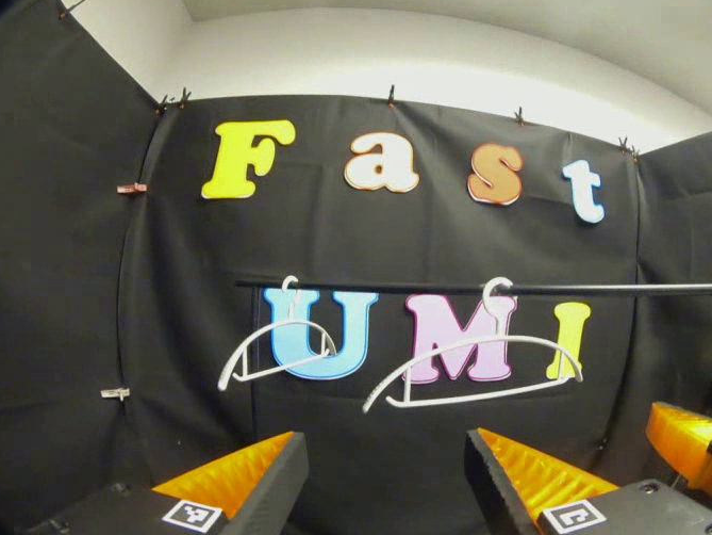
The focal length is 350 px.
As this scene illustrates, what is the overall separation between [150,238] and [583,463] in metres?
1.591

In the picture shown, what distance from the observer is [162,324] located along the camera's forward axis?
0.887m

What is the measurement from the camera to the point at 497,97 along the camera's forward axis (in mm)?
1143

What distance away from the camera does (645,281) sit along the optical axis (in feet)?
2.555

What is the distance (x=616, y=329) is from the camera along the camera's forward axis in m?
0.774

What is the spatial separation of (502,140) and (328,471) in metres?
1.217

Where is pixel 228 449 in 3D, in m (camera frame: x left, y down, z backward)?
(0.412, 0.628, -0.864)

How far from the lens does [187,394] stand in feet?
2.855

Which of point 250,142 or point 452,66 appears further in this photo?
point 452,66

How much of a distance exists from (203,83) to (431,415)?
1605mm

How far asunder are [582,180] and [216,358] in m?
1.233

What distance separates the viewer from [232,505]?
0.082 meters

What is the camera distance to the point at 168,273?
88.2cm

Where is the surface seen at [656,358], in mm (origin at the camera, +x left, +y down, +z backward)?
(-925, 320, -715)

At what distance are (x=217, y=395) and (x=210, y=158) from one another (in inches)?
30.63

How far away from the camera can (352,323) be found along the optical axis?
838mm

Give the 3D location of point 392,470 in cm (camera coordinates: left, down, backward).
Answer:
(-8.9, 65.9, -81.2)

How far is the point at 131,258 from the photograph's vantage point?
861 mm

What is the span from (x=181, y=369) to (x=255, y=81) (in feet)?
3.953

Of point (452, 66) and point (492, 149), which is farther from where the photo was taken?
point (452, 66)
